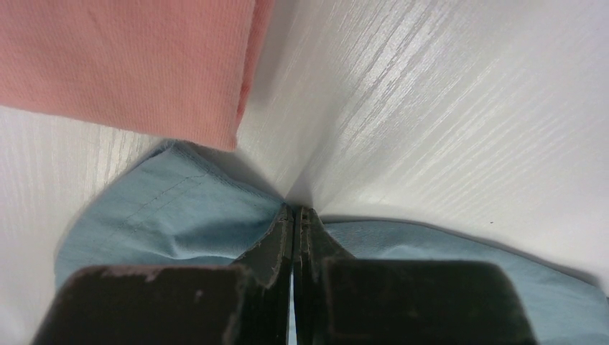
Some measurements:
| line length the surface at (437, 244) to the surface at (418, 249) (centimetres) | 1.0 |
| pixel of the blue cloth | (179, 216) |
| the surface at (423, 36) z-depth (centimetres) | 8.8 |
